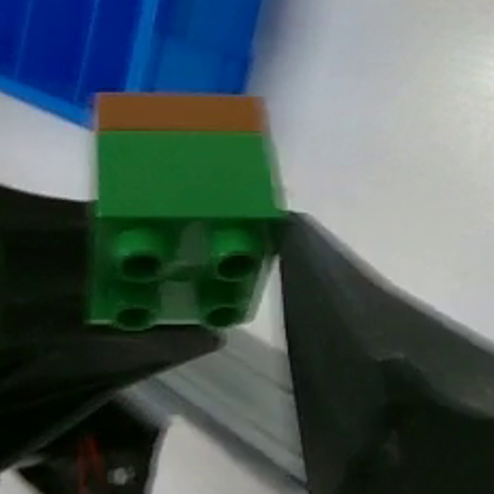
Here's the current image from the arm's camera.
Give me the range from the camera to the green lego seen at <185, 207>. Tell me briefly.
Somewhere near 14.0 centimetres.
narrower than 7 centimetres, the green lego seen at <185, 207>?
Yes.
